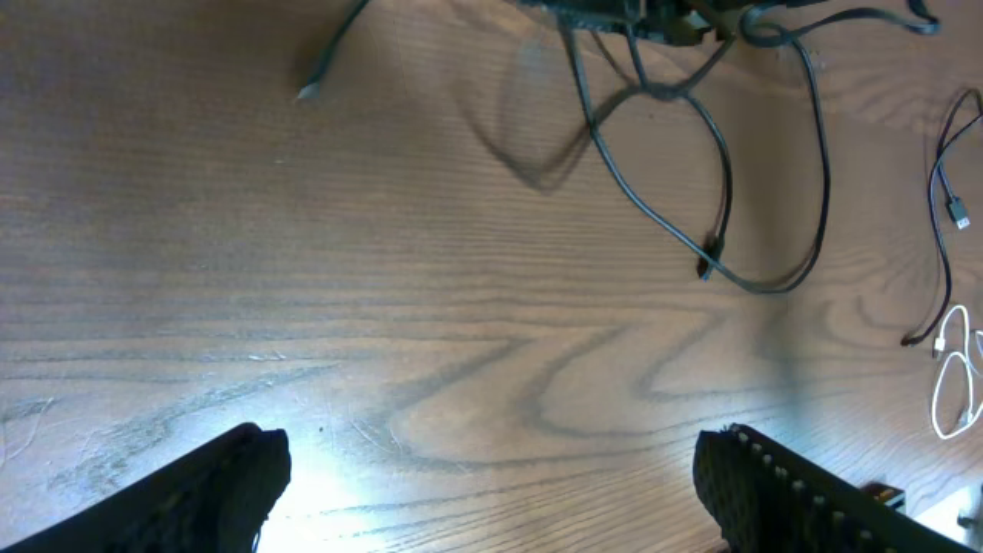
the small plug seen at 714,246 left-right offset: 0.174 m right
